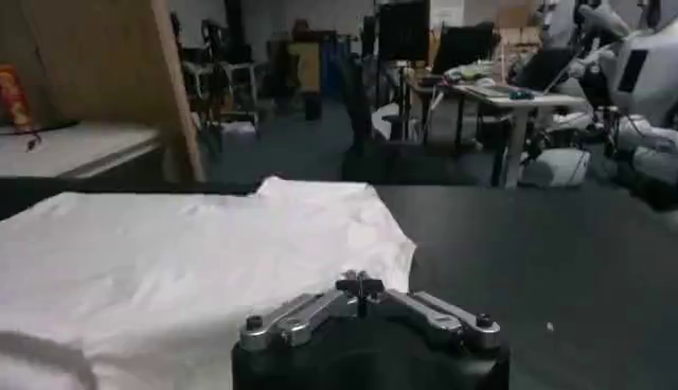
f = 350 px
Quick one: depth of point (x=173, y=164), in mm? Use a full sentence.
Relative to the camera, point (x=173, y=164) sits at a depth of 1301 mm.
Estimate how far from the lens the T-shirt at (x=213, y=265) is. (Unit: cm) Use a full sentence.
The T-shirt at (x=213, y=265) is at a depth of 40.2 cm.
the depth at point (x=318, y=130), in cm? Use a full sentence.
Point (x=318, y=130) is at a depth of 466.6 cm.
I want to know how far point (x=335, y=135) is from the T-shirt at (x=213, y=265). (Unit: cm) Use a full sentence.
A string stretched from point (x=335, y=135) to the T-shirt at (x=213, y=265) would measure 416.4 cm.
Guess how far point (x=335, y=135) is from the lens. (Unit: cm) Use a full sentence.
The range from the camera to point (x=335, y=135) is 446.5 cm.
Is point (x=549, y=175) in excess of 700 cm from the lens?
no
